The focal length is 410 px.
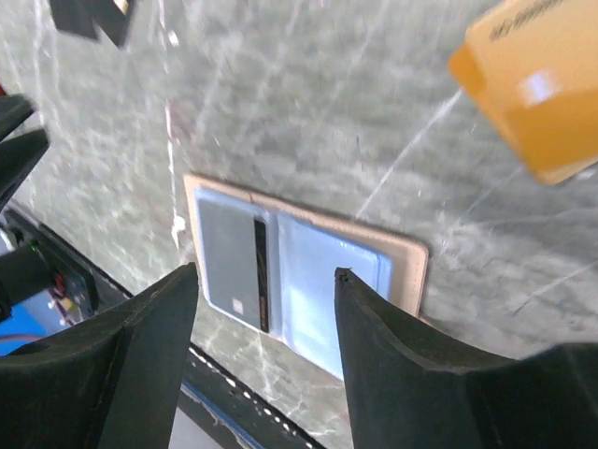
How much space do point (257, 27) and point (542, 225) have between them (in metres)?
0.146

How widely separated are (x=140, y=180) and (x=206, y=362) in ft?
0.568

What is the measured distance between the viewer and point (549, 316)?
164 mm

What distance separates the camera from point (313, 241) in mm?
210

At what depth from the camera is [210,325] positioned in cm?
33.2

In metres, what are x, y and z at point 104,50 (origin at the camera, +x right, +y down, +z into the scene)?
(-0.130, -0.116, 0.261)

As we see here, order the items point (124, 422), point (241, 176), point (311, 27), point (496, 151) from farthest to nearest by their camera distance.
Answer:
point (241, 176) > point (311, 27) > point (496, 151) > point (124, 422)

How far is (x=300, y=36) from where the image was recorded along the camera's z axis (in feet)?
0.575

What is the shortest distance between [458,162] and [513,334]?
78 mm

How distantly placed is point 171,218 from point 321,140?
155 millimetres

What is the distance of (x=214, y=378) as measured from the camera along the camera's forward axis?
0.368 meters

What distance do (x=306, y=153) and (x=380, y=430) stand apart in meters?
0.142

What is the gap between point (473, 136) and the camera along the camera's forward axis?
0.152 meters

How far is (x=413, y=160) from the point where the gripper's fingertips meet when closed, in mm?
77

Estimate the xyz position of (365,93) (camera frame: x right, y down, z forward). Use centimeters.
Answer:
(2.7, -5.4, 16.9)

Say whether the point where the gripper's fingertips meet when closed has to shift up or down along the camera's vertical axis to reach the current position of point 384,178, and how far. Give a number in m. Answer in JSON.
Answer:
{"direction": "up", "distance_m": 0.038}

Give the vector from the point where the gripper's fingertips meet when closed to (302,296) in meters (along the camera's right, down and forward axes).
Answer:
(0.015, 0.023, 0.084)

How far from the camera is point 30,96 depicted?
0.355m

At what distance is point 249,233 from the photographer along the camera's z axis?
237 millimetres

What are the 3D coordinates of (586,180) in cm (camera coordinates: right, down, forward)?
(9.4, -1.5, 13.7)

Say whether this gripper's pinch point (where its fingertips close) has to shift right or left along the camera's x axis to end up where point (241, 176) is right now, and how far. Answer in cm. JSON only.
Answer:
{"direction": "left", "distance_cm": 2.0}

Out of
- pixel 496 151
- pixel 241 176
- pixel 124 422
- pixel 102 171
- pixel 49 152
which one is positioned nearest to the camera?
pixel 124 422

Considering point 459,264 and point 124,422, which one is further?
point 459,264

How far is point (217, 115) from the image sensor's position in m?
0.225

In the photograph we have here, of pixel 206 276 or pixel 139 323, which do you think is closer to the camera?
pixel 139 323

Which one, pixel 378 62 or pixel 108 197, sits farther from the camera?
pixel 108 197

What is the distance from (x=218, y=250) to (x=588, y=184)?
0.195 meters
